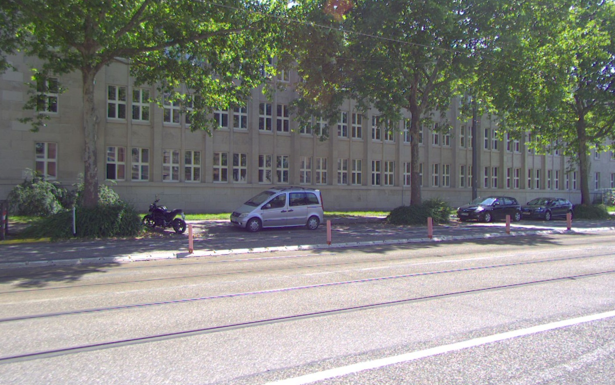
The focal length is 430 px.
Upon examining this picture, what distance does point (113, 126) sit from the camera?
2459 cm

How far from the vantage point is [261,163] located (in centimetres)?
3006

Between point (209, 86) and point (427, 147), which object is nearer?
point (209, 86)

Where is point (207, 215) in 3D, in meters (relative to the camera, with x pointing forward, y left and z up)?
(21.50, 5.09, -1.12)

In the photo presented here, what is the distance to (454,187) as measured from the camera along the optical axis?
1564 inches

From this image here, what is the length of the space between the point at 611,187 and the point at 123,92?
44647mm

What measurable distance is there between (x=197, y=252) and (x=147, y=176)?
17.6 metres

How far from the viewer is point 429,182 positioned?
38.4 meters

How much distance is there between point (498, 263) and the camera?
906 cm

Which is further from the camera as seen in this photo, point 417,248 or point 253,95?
point 253,95

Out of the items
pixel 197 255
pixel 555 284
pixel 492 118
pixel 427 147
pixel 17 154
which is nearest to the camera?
pixel 555 284

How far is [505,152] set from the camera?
4414 centimetres

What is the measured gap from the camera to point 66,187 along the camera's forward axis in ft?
68.5

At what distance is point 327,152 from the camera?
32740 millimetres

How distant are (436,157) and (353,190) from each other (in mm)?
9831

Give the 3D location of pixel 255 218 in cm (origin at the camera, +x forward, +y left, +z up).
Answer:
(1794, 219, -106)

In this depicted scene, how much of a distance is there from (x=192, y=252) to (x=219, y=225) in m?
7.95

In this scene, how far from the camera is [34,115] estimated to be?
1780 centimetres

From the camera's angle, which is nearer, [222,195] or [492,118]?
[222,195]

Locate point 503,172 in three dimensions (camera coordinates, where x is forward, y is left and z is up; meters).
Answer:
(44.25, -19.10, 1.86)

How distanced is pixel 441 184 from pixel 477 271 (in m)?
32.0

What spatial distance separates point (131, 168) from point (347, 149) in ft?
53.4

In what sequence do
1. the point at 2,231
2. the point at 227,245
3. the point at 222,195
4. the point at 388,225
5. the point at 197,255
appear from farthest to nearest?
the point at 222,195 > the point at 388,225 > the point at 2,231 > the point at 227,245 > the point at 197,255
